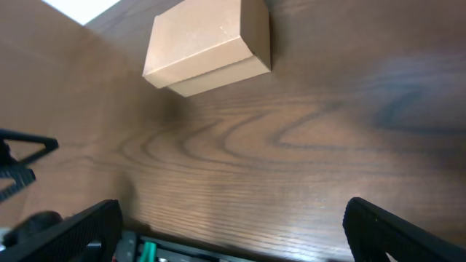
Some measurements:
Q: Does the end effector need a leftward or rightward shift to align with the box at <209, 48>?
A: left
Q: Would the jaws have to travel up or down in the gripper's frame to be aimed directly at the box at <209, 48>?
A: up
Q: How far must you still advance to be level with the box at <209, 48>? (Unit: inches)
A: 10.9
